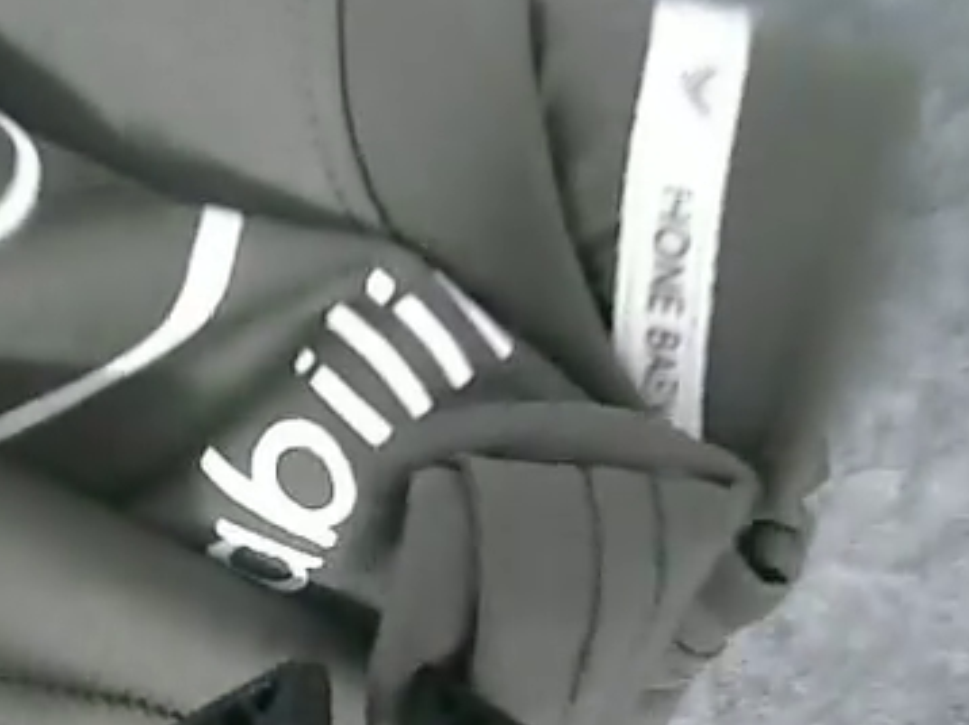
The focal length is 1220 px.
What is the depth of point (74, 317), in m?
0.12
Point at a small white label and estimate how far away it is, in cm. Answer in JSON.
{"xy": [699, 44], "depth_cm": 12.4}
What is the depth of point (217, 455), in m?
0.14
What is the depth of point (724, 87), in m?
0.12
